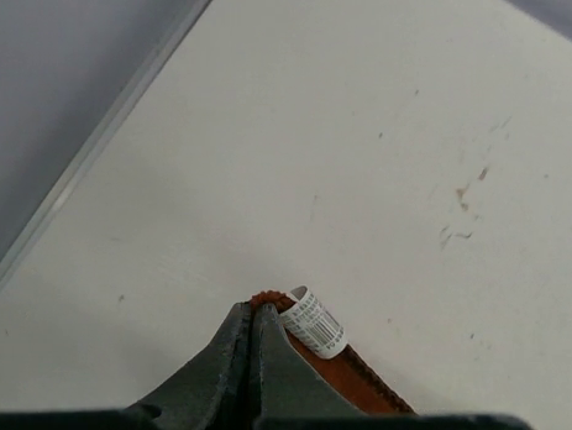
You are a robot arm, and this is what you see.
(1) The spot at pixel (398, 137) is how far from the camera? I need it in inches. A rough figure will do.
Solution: From the lens, the spot at pixel (398, 137) is about 18 in away.
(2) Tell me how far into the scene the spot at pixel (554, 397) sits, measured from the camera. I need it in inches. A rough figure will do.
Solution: The distance from the camera to the spot at pixel (554, 397) comes out to 17 in.
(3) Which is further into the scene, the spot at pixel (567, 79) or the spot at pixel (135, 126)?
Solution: Ranking the spot at pixel (567, 79) and the spot at pixel (135, 126) by depth, the farther comes out as the spot at pixel (567, 79).
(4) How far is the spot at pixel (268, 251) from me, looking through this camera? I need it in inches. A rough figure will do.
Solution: In camera coordinates, the spot at pixel (268, 251) has a depth of 16 in.
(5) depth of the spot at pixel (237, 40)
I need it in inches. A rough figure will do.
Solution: The z-distance from the camera to the spot at pixel (237, 40) is 18 in.
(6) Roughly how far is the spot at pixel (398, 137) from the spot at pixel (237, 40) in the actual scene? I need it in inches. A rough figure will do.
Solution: The estimated distance from the spot at pixel (237, 40) to the spot at pixel (398, 137) is 7 in.
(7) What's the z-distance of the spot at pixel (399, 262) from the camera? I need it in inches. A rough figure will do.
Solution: The distance from the camera to the spot at pixel (399, 262) is 17 in.
